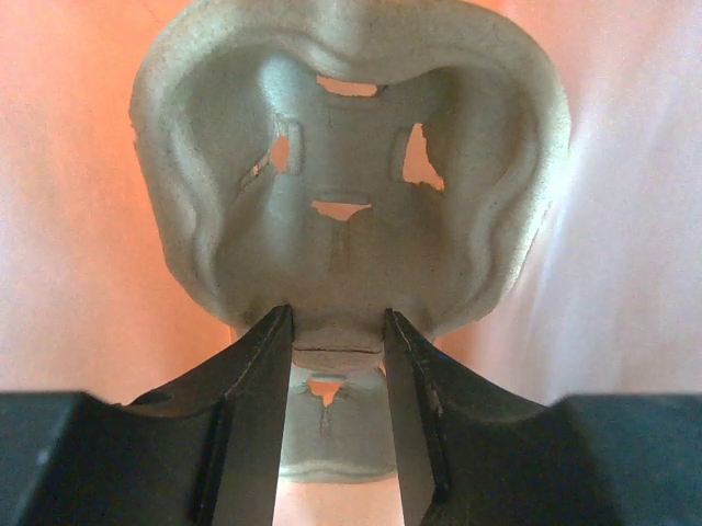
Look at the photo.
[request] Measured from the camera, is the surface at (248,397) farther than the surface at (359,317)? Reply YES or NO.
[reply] NO
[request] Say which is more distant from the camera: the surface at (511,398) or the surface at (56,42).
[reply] the surface at (56,42)
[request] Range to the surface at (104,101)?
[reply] 18.8 centimeters
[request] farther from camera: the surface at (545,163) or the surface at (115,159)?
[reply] the surface at (115,159)
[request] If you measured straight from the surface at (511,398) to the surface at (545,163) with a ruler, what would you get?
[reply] 5.7 centimeters
